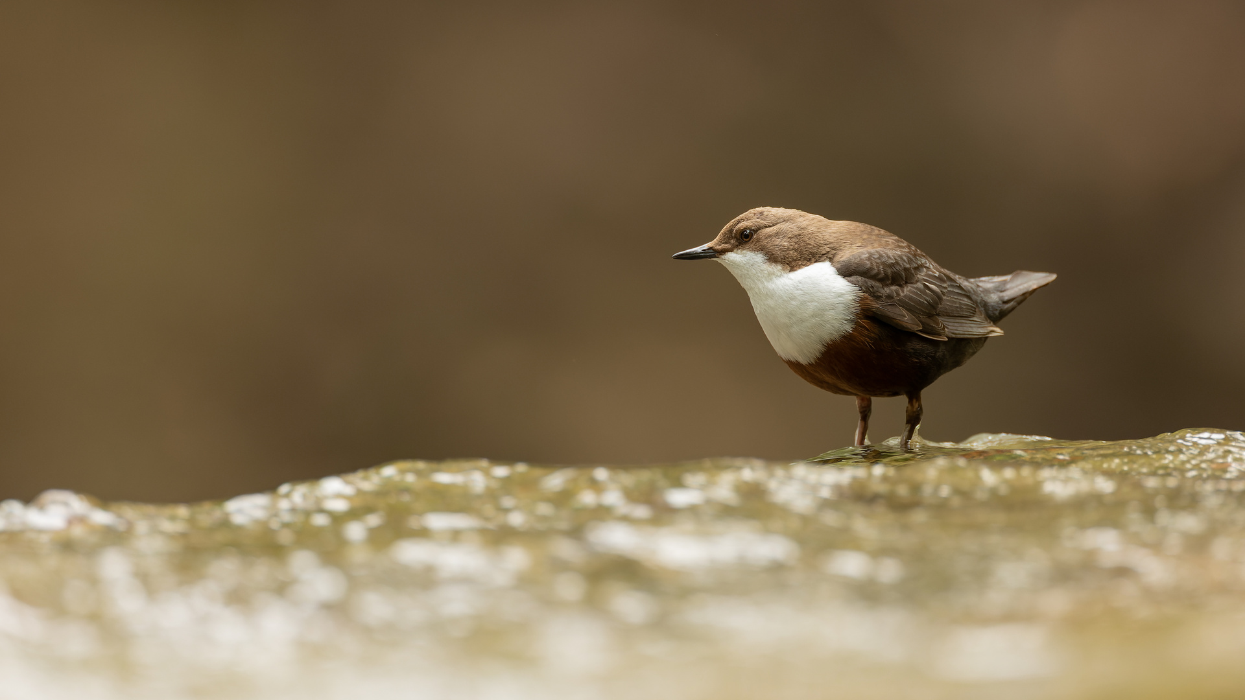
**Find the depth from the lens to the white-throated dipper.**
Maybe 61.2 cm.

